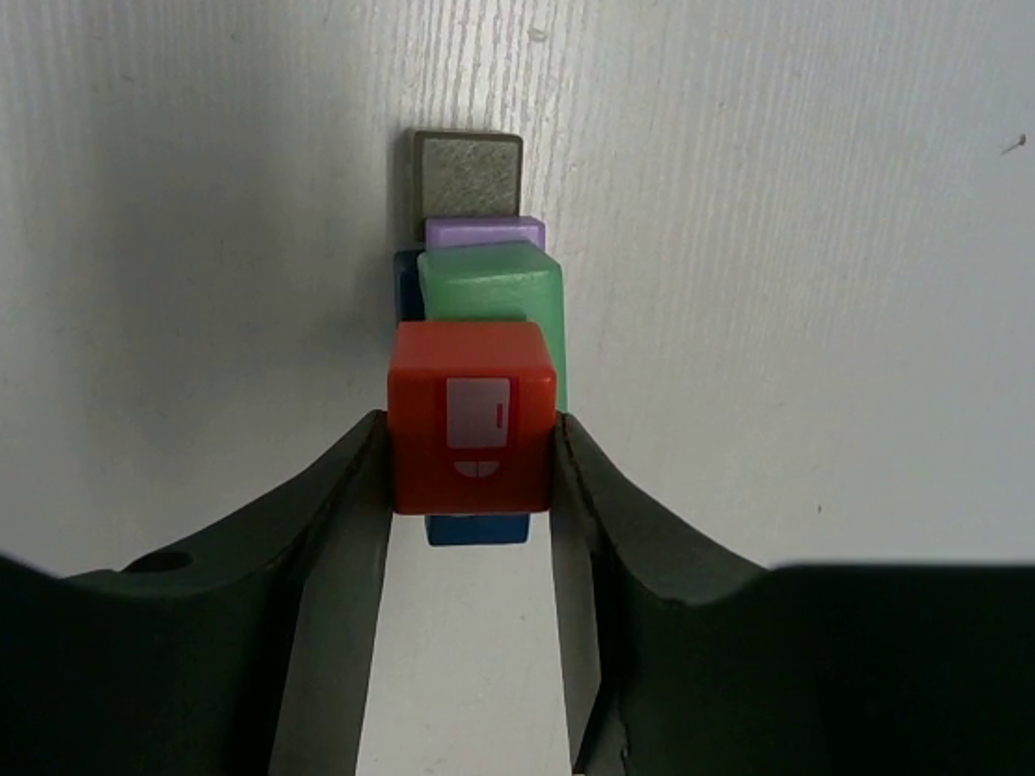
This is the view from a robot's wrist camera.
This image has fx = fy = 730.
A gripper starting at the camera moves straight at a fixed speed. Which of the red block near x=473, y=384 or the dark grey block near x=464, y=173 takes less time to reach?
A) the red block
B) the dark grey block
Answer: A
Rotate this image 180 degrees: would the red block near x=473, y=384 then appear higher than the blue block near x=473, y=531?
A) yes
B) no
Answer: B
